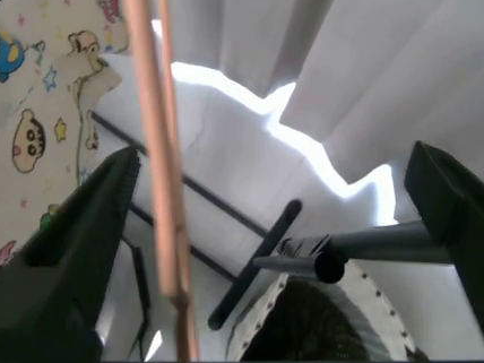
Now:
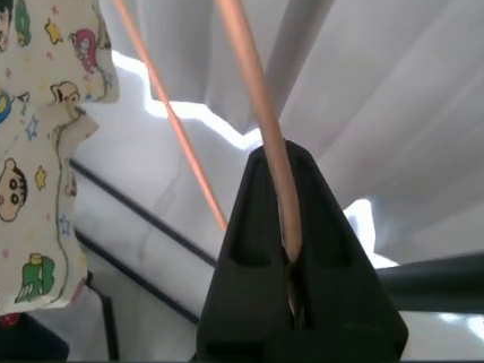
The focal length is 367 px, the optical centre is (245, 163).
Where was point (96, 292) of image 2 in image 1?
[127, 243]
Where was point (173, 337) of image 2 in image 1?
[201, 286]
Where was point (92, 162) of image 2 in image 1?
[117, 117]
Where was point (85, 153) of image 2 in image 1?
[110, 108]
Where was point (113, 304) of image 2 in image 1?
[142, 254]
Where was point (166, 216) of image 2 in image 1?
[191, 171]
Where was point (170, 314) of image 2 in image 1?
[196, 265]
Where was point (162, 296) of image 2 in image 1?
[189, 248]
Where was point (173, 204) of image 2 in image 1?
[198, 159]
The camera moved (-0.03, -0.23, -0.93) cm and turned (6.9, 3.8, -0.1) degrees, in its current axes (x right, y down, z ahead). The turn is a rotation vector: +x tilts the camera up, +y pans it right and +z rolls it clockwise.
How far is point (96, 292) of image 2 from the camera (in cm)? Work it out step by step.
In image 1: (127, 243)
Lens distortion: small
With the camera's turn undone = (127, 243) rotated by (-6.9, -3.8, 0.1) degrees = (95, 293)
Parallax in x = 95 − 96 = -1 px, too small to triangulate
Estimated depth ≈ 94.6 cm
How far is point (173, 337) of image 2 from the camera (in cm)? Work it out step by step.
In image 1: (201, 286)
Lens distortion: small
With the camera's turn undone = (201, 286) rotated by (-6.9, -3.8, 0.1) degrees = (173, 339)
Parallax in y = 339 − 337 = 2 px, too small to triangulate
Estimated depth ≈ 94.1 cm
